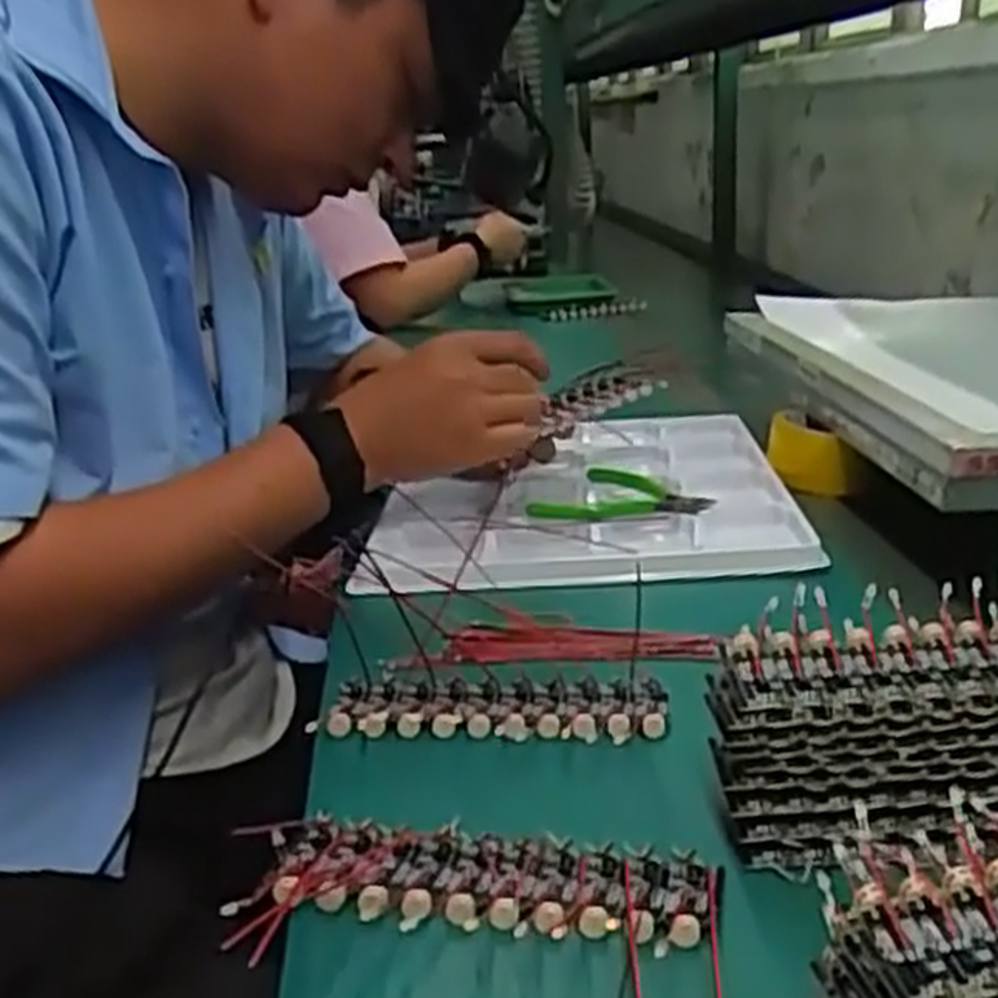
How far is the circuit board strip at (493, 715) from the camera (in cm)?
55.5
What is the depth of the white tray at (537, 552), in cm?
87.0
